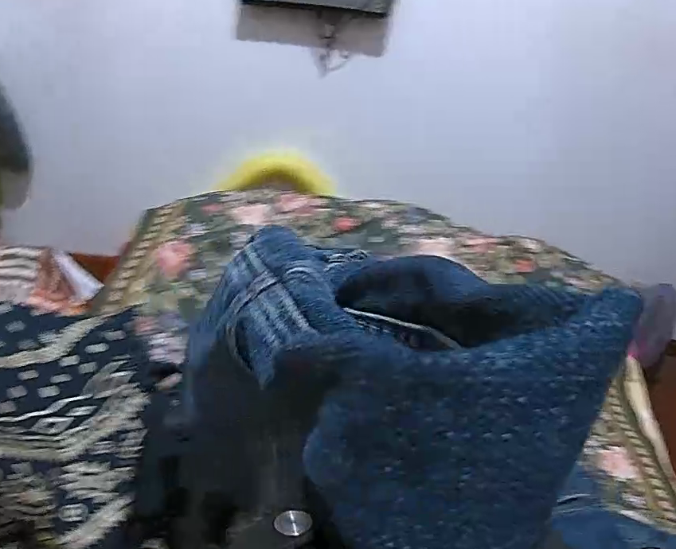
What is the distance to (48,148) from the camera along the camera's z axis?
1.338m

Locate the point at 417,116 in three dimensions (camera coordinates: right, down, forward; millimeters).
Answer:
(215, -447, 1313)

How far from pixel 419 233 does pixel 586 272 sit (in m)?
0.290

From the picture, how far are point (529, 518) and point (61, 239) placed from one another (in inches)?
67.83

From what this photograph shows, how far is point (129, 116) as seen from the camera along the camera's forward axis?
131.1cm

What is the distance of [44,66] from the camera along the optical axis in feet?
4.006

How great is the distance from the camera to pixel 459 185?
4.585ft

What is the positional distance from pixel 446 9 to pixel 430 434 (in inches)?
53.70

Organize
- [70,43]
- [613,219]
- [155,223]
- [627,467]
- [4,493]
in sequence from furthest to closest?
1. [613,219]
2. [70,43]
3. [155,223]
4. [627,467]
5. [4,493]

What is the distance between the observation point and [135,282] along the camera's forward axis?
1.764 ft

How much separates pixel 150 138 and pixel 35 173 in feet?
1.484

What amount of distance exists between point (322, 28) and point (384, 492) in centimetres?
134.2

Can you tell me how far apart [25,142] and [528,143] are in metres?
1.580

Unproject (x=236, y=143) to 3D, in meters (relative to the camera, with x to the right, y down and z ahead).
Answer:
(-0.297, -0.375, 1.353)

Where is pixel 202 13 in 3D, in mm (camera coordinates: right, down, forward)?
(-393, -722, 1188)

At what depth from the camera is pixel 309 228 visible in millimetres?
678

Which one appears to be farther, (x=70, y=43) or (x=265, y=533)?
(x=70, y=43)

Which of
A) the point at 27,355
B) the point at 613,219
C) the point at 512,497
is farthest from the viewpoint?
the point at 613,219

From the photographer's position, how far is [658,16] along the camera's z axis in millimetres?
1114

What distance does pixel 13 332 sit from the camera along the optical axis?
12.78 inches

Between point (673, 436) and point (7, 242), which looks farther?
point (7, 242)

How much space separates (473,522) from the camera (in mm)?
61

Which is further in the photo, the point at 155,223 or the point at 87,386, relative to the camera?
the point at 155,223
